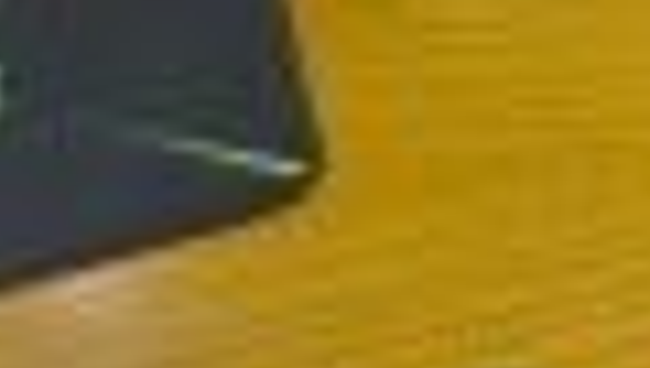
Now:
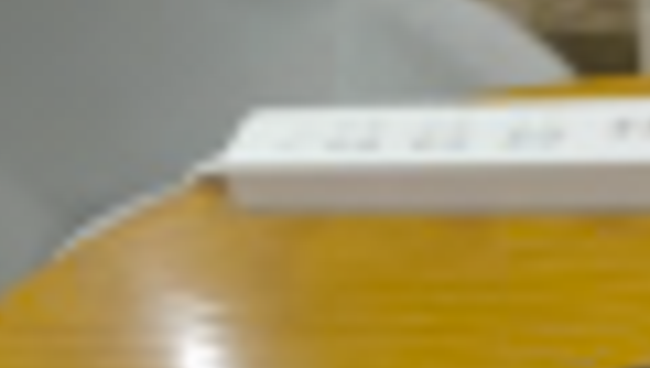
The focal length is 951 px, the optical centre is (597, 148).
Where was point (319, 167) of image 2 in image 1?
out of view
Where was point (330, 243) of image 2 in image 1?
out of view
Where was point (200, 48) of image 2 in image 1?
out of view
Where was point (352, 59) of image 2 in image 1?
out of view
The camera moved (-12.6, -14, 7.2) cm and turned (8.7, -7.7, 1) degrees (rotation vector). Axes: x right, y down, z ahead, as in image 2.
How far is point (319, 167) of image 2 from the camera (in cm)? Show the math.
In image 1: out of view, so can't triangulate
Depth ≈ 43.5 cm
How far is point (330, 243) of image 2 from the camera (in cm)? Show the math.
In image 1: out of view, so can't triangulate
Depth ≈ 42.8 cm
